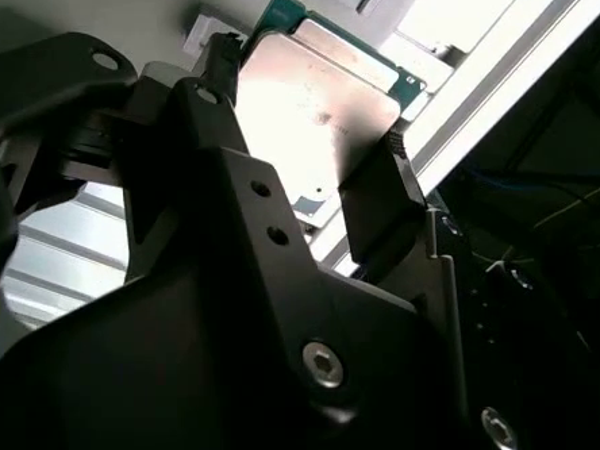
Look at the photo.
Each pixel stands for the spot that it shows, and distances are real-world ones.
* **pixel (345, 380) / pixel (122, 220) distance:** 25.0cm.
* **camera proximity pixel (487, 114) vs pixel (326, 227):** Pixel (487, 114).
* **distance from camera to pixel (504, 168):** 126.7cm.
* **pixel (477, 166) z-depth:** 126.5cm.
* **pixel (122, 220) or pixel (345, 380) in front:** Pixel (345, 380).
* **distance from pixel (504, 168) to pixel (487, 114):** 107.8cm.
* **pixel (334, 288) z distance from camera:** 9.3cm.
